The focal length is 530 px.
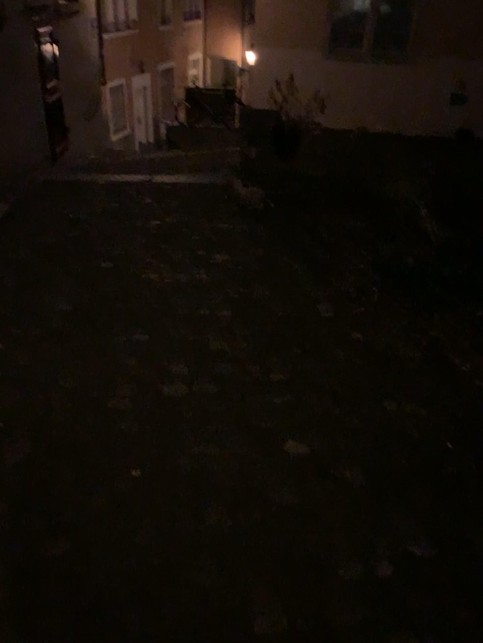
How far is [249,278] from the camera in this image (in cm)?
331

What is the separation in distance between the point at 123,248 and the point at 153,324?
1.18 meters

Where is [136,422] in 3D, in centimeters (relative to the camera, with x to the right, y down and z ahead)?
(-39, 40, 199)

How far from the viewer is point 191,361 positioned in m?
2.39

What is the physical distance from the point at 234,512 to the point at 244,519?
4 cm

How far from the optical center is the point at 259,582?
1.41 meters

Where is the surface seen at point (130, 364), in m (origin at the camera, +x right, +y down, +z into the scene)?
(-0.48, 0.22, 2.34)

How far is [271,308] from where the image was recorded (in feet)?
9.65

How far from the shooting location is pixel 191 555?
1.47 meters

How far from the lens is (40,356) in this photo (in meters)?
2.36

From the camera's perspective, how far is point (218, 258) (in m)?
3.59

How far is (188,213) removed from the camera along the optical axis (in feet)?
15.0

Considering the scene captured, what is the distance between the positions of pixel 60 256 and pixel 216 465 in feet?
7.25

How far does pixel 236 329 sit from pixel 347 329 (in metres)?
0.58

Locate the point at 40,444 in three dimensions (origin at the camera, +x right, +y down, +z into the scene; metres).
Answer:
(-0.69, 0.45, 1.84)

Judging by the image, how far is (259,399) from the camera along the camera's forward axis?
216 cm

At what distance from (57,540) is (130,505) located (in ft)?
0.74

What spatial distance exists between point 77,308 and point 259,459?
56.3 inches
